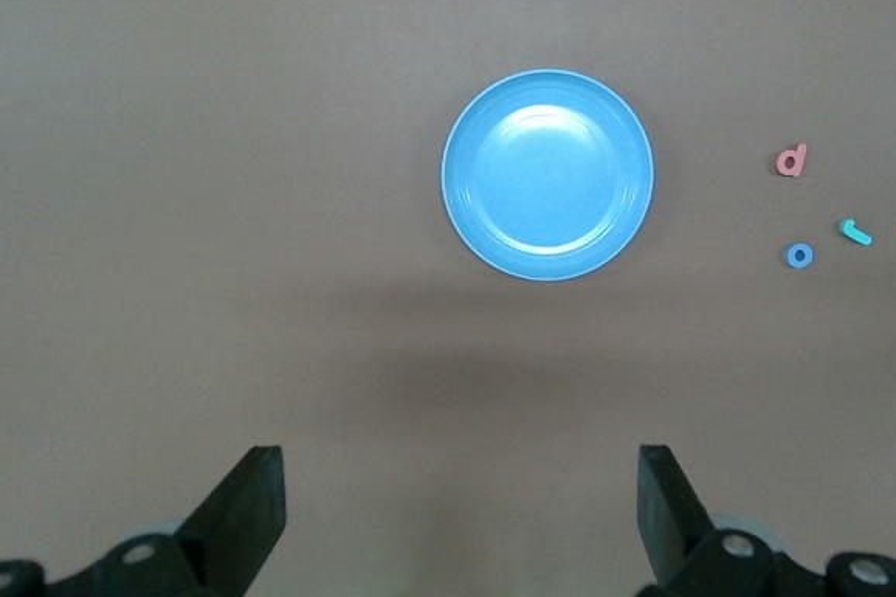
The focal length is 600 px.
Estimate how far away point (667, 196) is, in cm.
58.9
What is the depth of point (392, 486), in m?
0.630
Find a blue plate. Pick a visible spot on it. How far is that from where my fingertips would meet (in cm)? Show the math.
Where the fingertips would meet: at (463, 458), depth ≈ 16.4 cm
Blue plate: at (546, 166), depth ≈ 57.8 cm
Ahead = object depth - fingertip depth = 57.8 - 16.4 = 41.4 cm
Right of the fingertips ≈ 5.4 cm
Down from the fingertips ≈ -12.5 cm
Distance = √(ahead² + right² + down²) = √(41.4² + 5.4² + (-12.5)²) = 43.6 cm
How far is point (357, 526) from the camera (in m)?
0.637
